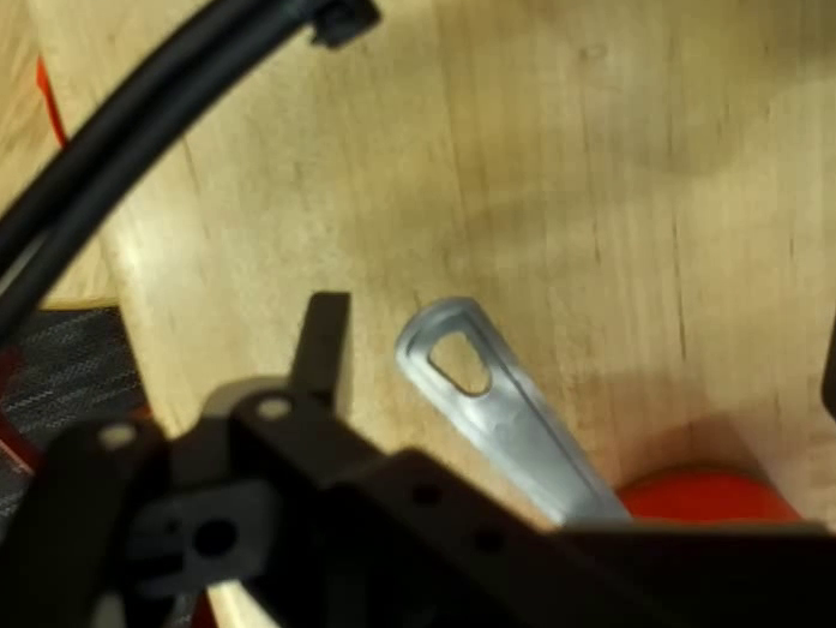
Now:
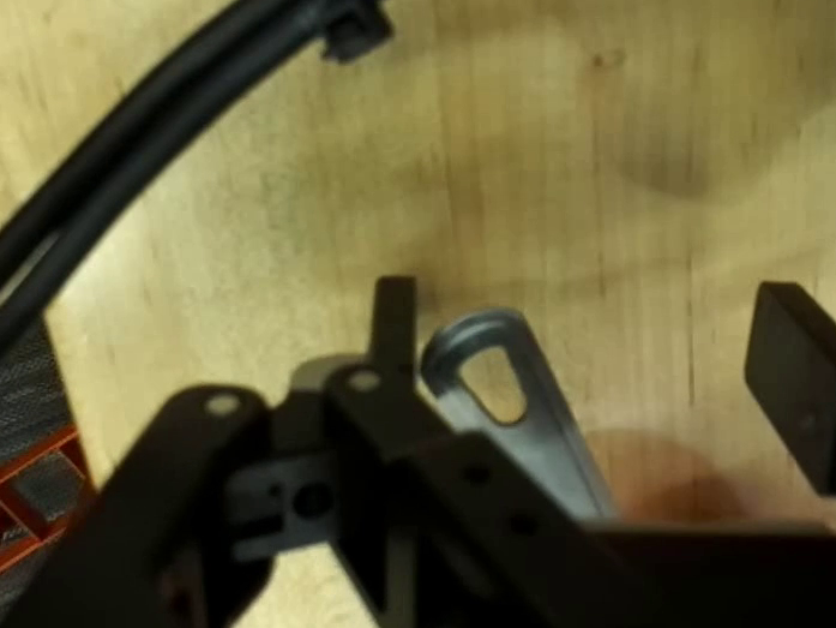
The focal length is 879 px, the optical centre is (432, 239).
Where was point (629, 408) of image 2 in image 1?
[626, 361]
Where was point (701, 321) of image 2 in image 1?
[688, 281]
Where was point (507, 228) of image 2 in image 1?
[511, 204]
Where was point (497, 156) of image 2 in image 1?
[498, 141]
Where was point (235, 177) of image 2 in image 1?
[273, 167]
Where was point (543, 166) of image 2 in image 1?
[540, 148]
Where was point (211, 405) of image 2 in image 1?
on the gripper
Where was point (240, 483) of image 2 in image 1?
on the gripper
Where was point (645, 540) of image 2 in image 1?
on the gripper
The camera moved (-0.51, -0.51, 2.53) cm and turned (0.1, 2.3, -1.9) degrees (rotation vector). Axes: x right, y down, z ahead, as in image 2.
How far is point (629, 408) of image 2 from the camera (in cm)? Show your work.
Same point in image 1: (626, 361)
Lens distortion: small
Without the rotation = (626, 361) rotated by (-0.1, -2.3, 1.9) degrees = (585, 367)
Disparity in x = 585 - 629 = -44 px
Pixels from centre = 585 - 432 = 153 px
Depth = (focal length * move right - pixels from centre * move ahead) / disparity = (879 * (-0.51) - 153 * 2.53) / (-44) = (-448.29 - 387.09) / (-44) = -835.38 / (-44) = 19.0 cm
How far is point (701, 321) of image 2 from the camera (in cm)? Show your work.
Same point in image 1: (688, 281)
Lens distortion: small
Without the rotation = (688, 281) rotated by (-0.1, -2.3, 1.9) degrees = (649, 290)
Disparity in x = 649 - 701 = -52 px
Pixels from centre = 649 - 432 = 217 px
Depth = (focal length * move right - pixels from centre * move ahead) / disparity = (879 * (-0.51) - 217 * 2.53) / (-52) = (-448.29 - 549.01) / (-52) = -997.3 / (-52) = 19.2 cm
